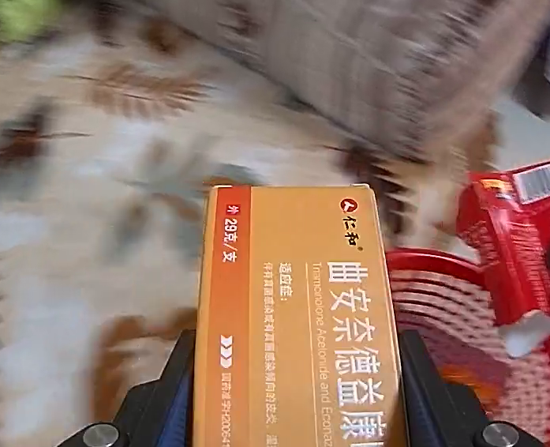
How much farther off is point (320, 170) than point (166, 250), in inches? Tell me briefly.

The depth of point (320, 170) exceeds that of point (166, 250) by 3.9 inches.

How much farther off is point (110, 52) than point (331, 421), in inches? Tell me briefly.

The depth of point (110, 52) exceeds that of point (331, 421) by 19.7 inches.

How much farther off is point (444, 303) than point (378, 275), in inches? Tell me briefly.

The depth of point (444, 303) exceeds that of point (378, 275) by 11.2 inches.

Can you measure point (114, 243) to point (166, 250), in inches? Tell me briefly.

The distance from point (114, 243) to point (166, 250) is 1.6 inches.

